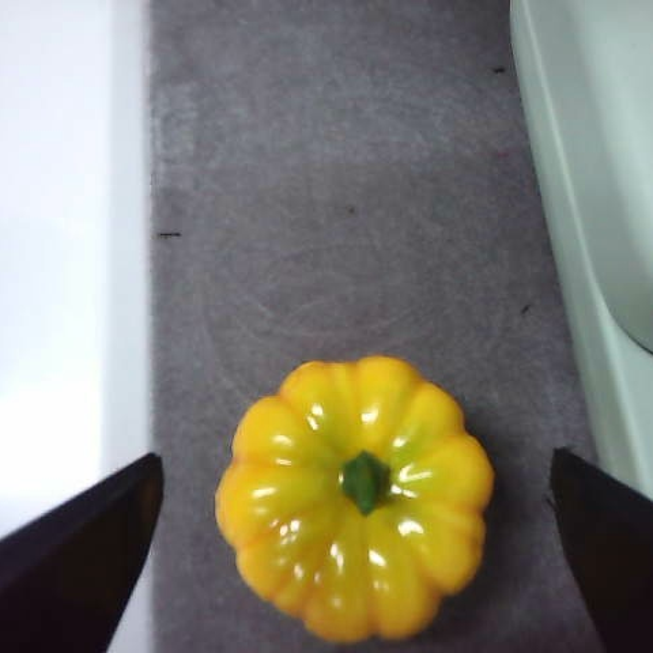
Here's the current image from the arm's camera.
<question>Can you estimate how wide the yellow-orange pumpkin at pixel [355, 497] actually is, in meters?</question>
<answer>0.074 m</answer>
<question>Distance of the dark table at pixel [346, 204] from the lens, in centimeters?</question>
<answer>24.8 cm</answer>
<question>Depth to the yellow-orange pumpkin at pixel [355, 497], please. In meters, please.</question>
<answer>0.161 m</answer>
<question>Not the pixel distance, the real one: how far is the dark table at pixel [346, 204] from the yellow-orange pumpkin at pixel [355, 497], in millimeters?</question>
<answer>127 mm</answer>
